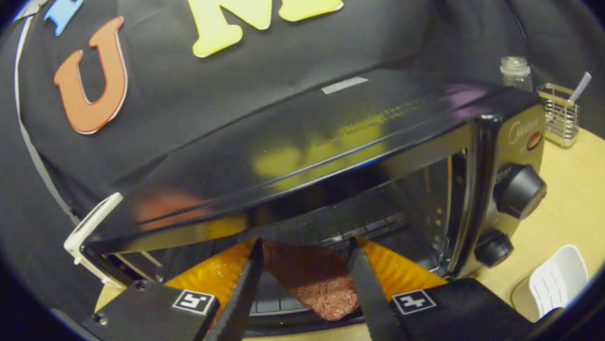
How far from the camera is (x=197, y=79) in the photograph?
1.277 ft

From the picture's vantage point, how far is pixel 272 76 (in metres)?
0.411

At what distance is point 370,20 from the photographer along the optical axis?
37.0 cm

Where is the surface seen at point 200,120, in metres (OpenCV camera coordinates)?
(-0.214, -0.116, 0.425)

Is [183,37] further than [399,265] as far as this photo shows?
Yes

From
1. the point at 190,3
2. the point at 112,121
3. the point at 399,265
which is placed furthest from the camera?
the point at 112,121

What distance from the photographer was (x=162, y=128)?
41.9 centimetres

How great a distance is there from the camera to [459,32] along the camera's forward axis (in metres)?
0.379

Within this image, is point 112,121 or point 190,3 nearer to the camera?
point 190,3

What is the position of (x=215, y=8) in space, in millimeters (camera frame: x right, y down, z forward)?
(-188, -388, 332)

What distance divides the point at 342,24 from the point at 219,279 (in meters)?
0.513

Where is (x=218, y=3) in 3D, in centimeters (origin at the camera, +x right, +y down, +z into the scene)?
(-18.5, -40.4, 32.6)

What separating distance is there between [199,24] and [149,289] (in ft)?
1.695

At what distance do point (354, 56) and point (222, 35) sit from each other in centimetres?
28.5

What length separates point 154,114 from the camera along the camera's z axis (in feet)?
1.328

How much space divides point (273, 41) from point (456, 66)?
468 mm

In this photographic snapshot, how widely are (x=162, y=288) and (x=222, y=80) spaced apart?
43.7 cm

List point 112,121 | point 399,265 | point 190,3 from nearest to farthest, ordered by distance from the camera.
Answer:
point 399,265, point 190,3, point 112,121

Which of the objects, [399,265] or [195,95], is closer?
[399,265]

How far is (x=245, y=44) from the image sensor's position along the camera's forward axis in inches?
14.87

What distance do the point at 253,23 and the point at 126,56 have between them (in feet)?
1.059

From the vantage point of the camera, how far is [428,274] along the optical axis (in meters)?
0.086

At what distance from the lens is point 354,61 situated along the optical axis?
410mm
